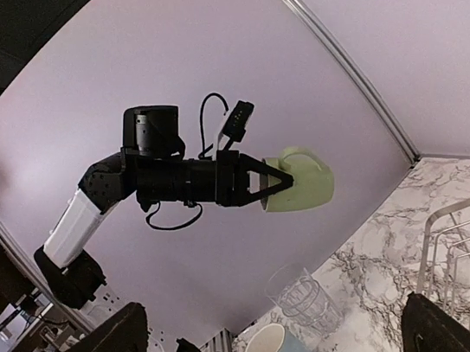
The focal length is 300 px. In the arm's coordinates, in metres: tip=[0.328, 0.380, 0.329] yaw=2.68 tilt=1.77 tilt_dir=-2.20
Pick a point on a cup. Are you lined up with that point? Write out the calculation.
Cup: pixel (312, 189)
Spot straight below the gripper: below the image
Error right in the image ≈ 0.020 m
Error up in the image ≈ 0.326 m
Image right, in the arm's axes = (cos(yaw), sin(yaw)) = (cos(2.68), sin(2.68)) = (-0.895, 0.445)
Image up, in the arm's axes = (-sin(yaw), cos(yaw)) = (-0.445, -0.895)
Move = error right · image right + error up · image up = 0.020 · (-0.895, 0.445) + 0.326 · (-0.445, -0.895) = (-0.163, -0.283) m
New position = tip + move = (0.328, 0.380) + (-0.163, -0.283) = (0.165, 0.097) m
Distance to move = √((-0.163)² + (-0.283)²) = 0.327 m
Lined up (within 0.02 m)? 0.327 ≥ 0.02, so no
